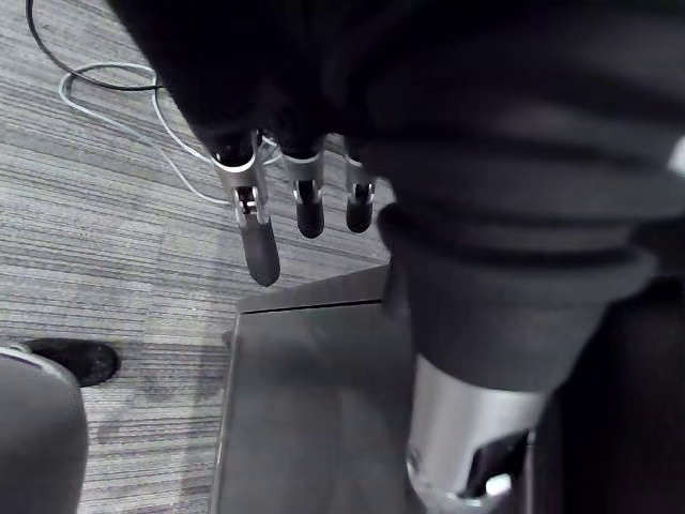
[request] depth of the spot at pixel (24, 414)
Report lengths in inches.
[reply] around 6.9 in
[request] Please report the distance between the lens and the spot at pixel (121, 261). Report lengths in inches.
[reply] around 20.1 in
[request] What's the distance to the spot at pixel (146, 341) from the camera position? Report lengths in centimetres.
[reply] around 51.9 cm
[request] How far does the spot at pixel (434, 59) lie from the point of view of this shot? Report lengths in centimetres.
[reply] around 5.0 cm
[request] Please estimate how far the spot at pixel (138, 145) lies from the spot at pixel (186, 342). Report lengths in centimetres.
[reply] around 33.6 cm
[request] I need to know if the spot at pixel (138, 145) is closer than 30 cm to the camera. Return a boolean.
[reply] false
